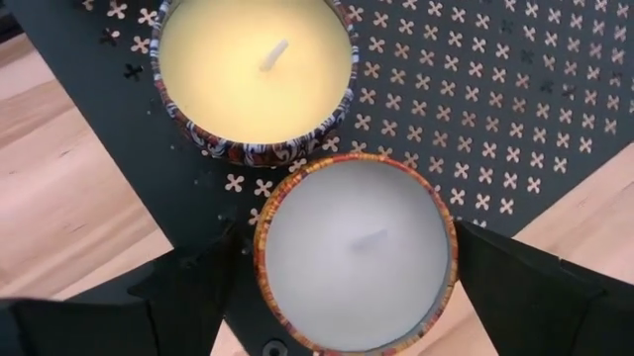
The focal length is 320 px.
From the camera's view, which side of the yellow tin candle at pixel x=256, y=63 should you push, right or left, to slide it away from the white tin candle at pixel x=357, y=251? right
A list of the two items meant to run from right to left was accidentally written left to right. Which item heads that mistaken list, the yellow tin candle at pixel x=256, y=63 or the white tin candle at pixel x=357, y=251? the yellow tin candle
